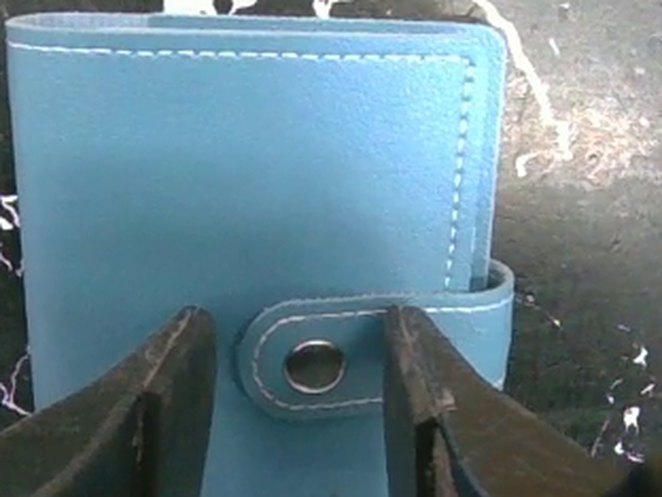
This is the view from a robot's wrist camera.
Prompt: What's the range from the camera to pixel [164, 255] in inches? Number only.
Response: 5.7

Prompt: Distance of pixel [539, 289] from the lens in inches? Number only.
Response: 6.7

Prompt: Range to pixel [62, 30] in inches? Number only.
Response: 5.3

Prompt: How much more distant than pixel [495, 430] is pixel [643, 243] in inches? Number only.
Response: 3.0

